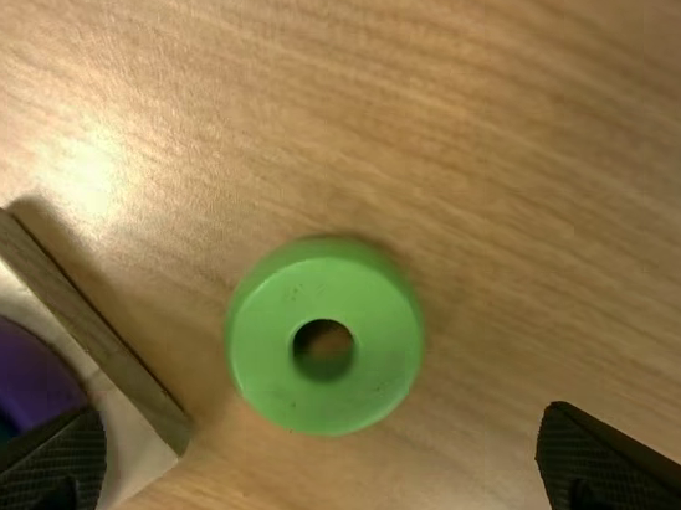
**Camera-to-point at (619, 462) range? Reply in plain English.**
The depth is 7.0 cm.

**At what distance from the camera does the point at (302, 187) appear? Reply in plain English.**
13.2 cm or so.

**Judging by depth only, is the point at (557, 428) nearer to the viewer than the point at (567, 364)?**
Yes

